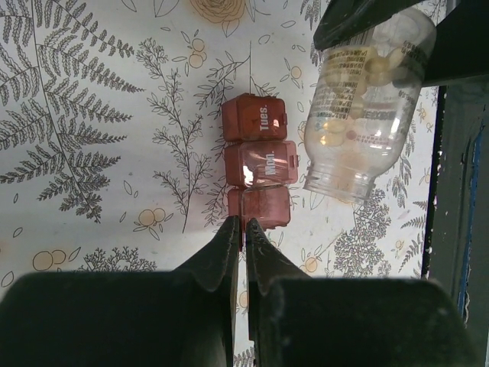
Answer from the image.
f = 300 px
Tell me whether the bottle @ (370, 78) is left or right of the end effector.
Right.
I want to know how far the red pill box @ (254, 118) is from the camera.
17.7 cm.
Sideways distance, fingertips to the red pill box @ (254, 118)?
0.6 cm right.
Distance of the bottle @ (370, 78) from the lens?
13.5 cm.
